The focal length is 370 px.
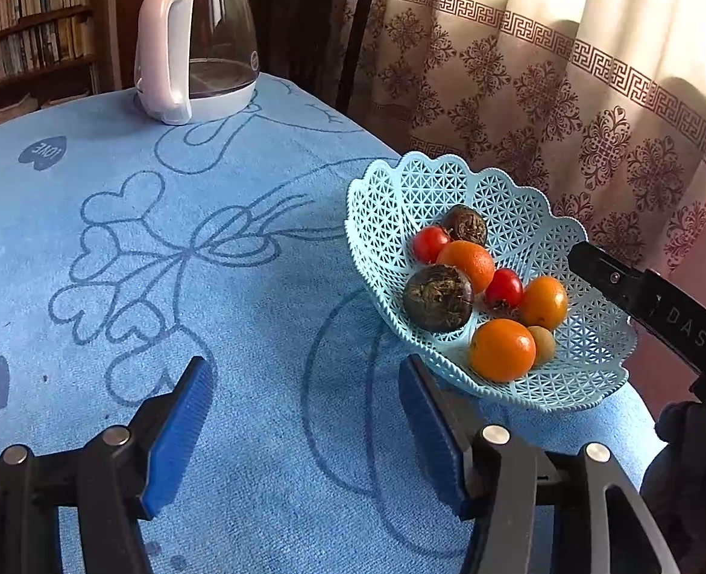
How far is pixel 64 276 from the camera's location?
7.56 inches

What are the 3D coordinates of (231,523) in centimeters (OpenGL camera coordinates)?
(-5.0, -10.6, -13.3)

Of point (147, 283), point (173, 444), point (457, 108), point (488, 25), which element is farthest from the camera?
point (457, 108)

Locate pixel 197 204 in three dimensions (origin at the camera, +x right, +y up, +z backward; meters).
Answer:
(-0.118, 0.063, -0.261)

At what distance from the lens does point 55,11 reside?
875 mm

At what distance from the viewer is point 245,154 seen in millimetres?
316

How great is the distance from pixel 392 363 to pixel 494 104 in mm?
689

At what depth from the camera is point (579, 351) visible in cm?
21.7

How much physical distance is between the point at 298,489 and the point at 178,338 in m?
0.103

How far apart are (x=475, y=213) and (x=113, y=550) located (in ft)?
0.932

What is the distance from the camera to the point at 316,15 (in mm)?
975

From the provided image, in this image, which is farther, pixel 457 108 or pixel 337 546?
pixel 457 108

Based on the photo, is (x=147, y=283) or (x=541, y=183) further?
(x=541, y=183)

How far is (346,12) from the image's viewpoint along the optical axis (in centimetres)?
98.3

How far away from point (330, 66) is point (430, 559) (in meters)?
1.325

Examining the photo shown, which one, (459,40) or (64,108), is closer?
(64,108)

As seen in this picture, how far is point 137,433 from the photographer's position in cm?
7.2

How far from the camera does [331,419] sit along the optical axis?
0.178 m

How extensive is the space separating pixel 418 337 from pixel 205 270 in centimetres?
13.9

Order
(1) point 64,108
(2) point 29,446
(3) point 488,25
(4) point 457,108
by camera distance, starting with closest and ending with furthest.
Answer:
(2) point 29,446 < (1) point 64,108 < (3) point 488,25 < (4) point 457,108

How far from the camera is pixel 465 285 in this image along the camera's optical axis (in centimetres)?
21.5

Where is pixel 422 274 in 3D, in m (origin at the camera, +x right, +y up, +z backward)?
(0.042, 0.007, -0.222)

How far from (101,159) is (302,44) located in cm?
104.6
